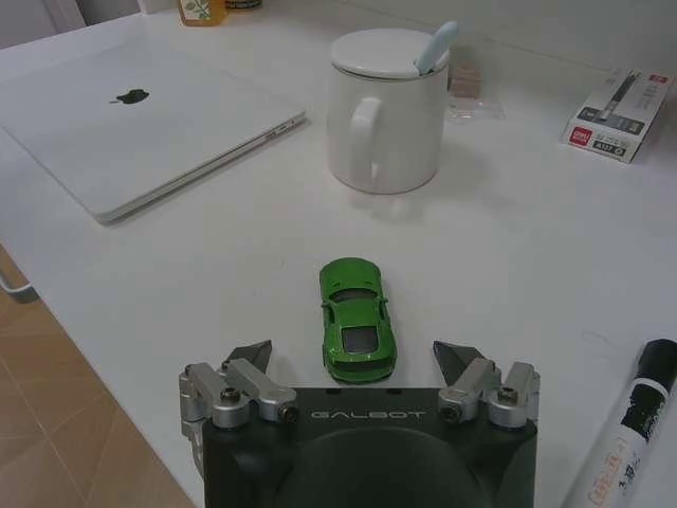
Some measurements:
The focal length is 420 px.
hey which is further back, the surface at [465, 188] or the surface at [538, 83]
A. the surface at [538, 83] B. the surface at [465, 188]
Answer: A.
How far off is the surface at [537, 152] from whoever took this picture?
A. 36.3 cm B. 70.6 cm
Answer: A.
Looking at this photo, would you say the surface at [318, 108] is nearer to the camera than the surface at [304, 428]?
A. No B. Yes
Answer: A.
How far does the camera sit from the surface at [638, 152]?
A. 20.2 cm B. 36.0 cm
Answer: B.
